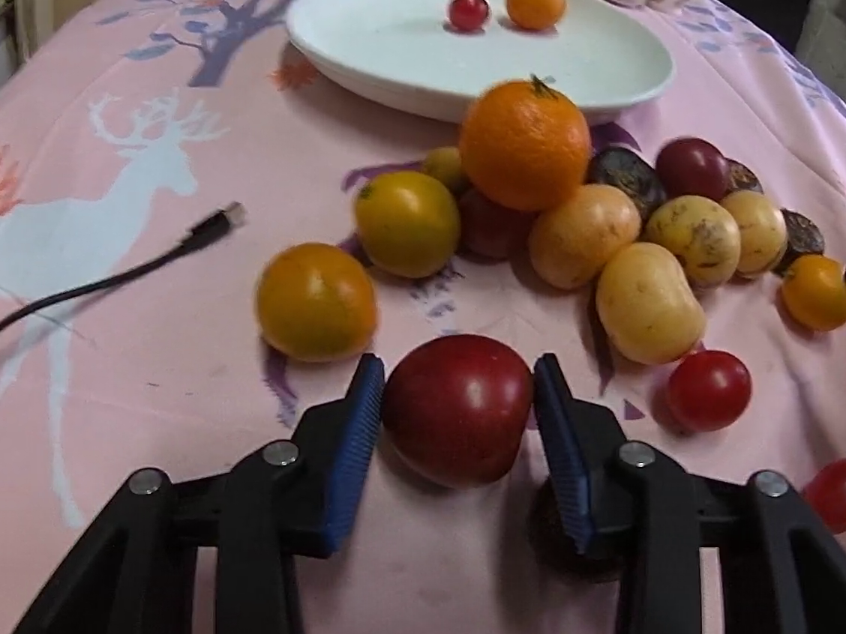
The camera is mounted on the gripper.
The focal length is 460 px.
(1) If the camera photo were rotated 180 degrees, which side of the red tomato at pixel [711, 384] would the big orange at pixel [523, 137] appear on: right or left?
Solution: Right
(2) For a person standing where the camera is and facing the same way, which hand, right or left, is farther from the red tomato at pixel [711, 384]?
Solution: Left
